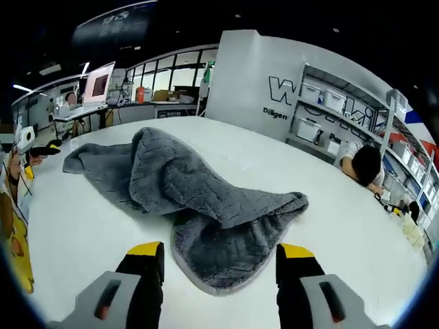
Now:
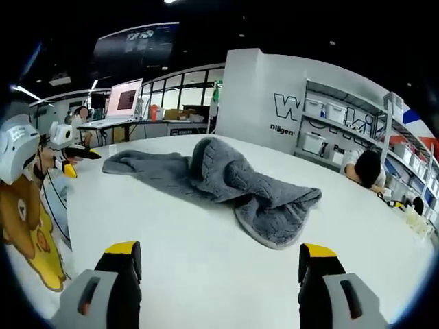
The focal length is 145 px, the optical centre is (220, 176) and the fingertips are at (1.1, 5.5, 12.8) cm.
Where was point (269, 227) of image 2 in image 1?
[211, 263]
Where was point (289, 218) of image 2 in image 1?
[249, 244]
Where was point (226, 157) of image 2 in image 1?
[162, 156]
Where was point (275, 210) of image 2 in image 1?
[231, 231]
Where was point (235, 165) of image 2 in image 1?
[175, 166]
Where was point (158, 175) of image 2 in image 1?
[100, 177]
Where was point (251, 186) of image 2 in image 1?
[189, 200]
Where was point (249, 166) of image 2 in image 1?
[201, 165]
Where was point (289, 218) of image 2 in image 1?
[249, 245]
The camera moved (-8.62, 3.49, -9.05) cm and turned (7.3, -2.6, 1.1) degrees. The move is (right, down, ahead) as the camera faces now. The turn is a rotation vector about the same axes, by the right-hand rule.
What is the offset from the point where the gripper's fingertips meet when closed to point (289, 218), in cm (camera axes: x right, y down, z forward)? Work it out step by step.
In image 1: (249, 244)
Lens distortion: significant, but it mostly cancels in the depth
Corrected for the turn = (249, 244) rotated by (-7.3, 2.6, -1.1) degrees = (260, 268)
Shift in y = 268 - 218 = 50 px
Pixels from centre = 268 - 176 = 92 px
Depth = (focal length × move down - pixels from centre × move ahead) / shift = (145 × 3.49 - 92 × (-9.05)) / 50 = (506.05 - (-832.6)) / 50 = 1338.65 / 50 = 26.8 cm
Right of the camera ≈ 14.3 cm
Down from the camera ≈ 8.7 cm
Offset = (right, down, depth) - fingertips = (14.3, 8.7, 26.8) - (1.1, 5.5, 12.8) = (13.2, 3.2, 14.0) cm
Between the fingers? no
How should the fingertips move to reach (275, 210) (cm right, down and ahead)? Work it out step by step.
In image 1: (231, 231)
Lens distortion: small
Corrected for the turn = (231, 231) rotated by (-7.3, 2.6, -1.1) degrees = (240, 253)
Shift in y = 253 - 210 = 43 px
Pixels from centre = 253 - 176 = 77 px
Depth = (focal length × move down - pixels from centre × move ahead) / shift = (145 × 3.49 - 77 × (-9.05)) / 43 = (506.05 - (-696.85)) / 43 = 1202.9 / 43 = 28.0 cm
Right of the camera ≈ 11.4 cm
Down from the camera ≈ 7.0 cm
Offset = (right, down, depth) - fingertips = (11.4, 7.0, 28.0) - (1.1, 5.5, 12.8) = (10.3, 1.5, 15.2) cm
Between the fingers? no
